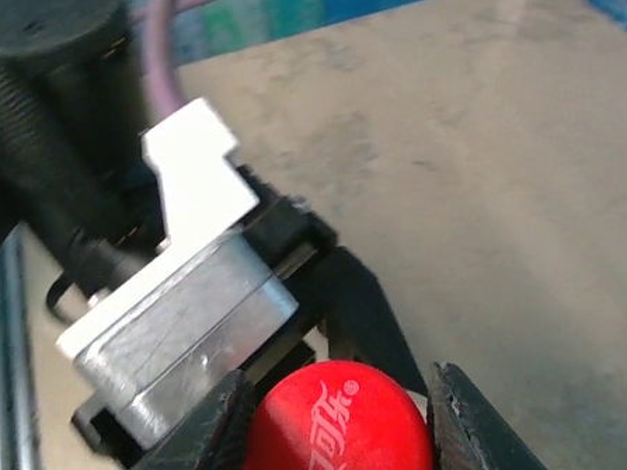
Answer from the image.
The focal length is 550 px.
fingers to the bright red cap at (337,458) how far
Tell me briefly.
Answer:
approx 0.5in
